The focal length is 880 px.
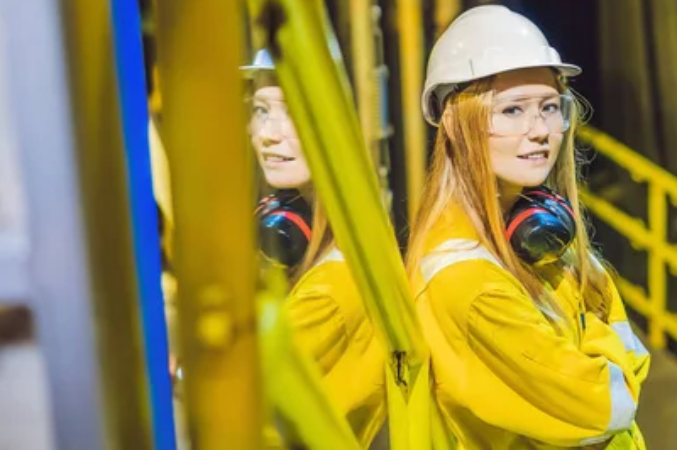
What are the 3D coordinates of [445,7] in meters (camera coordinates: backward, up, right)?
(-1.53, 0.38, 0.19)

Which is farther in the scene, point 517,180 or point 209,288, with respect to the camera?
point 517,180

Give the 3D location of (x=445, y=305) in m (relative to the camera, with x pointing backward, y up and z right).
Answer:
(-1.26, -0.11, 0.15)

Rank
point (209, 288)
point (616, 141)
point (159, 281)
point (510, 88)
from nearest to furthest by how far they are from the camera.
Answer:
point (209, 288) < point (159, 281) < point (510, 88) < point (616, 141)

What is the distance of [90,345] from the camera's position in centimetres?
51

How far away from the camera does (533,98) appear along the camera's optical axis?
50.0 inches

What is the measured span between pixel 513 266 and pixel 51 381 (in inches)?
33.8

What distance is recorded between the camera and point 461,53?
4.17 feet

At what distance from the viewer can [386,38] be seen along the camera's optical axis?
1.49m

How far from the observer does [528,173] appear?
1.29 metres

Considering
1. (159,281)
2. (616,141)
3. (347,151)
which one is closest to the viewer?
(159,281)

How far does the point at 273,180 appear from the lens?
123 centimetres

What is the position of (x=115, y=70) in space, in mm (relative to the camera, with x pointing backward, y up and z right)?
(-485, 85, -121)

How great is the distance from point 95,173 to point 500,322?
84 cm

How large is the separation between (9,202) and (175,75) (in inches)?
7.5

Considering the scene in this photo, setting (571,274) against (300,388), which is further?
(571,274)

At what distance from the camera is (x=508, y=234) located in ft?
4.20

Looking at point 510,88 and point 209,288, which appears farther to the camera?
point 510,88

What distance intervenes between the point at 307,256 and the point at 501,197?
305 mm

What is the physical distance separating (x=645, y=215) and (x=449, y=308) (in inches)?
40.1

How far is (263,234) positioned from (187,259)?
2.38 ft

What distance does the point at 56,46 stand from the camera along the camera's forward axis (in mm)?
477

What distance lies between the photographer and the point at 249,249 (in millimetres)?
501
